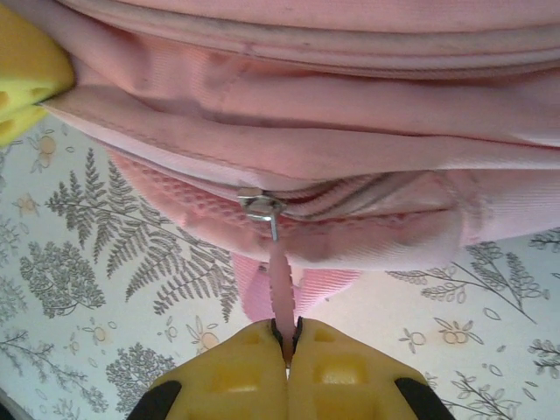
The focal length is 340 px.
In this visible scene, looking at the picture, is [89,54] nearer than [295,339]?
No

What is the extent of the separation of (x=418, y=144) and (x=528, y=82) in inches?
1.45

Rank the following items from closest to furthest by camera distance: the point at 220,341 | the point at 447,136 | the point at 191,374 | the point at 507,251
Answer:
the point at 191,374 → the point at 447,136 → the point at 507,251 → the point at 220,341

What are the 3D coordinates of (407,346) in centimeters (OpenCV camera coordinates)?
(5.4, 5.9, 14.7)

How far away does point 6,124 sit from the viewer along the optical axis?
11.4 centimetres

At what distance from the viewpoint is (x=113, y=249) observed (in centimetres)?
20.0

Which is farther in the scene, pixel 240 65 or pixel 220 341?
pixel 220 341

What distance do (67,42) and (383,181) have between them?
0.377ft

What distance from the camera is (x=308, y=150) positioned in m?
0.094

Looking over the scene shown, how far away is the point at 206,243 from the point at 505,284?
0.134 m

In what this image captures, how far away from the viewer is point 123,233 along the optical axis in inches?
7.70

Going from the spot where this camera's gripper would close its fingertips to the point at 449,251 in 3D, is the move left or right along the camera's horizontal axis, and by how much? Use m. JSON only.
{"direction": "right", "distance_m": 0.048}

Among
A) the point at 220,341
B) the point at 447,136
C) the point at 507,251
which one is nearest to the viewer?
the point at 447,136

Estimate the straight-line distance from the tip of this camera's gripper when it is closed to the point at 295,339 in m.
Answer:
0.014

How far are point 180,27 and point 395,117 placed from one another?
0.068 meters

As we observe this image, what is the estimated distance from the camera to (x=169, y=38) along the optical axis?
10.3 centimetres

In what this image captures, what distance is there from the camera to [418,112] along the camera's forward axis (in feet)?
0.307

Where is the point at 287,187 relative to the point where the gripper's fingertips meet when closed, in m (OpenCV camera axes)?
(0.000, -0.042, 0.004)

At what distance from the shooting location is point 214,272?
17.7 cm

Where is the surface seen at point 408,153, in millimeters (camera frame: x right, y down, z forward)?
(34, -15, 93)

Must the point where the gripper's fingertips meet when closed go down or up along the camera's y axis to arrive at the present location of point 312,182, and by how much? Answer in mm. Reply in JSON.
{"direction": "up", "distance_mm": 43}

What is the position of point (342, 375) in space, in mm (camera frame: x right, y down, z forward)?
(13, 35, 72)

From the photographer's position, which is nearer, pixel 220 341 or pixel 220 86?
pixel 220 86

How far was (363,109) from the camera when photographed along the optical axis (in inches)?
3.74

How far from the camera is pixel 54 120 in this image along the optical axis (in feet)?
0.667

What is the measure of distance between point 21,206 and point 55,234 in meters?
0.035

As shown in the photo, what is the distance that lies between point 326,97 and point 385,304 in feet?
0.313
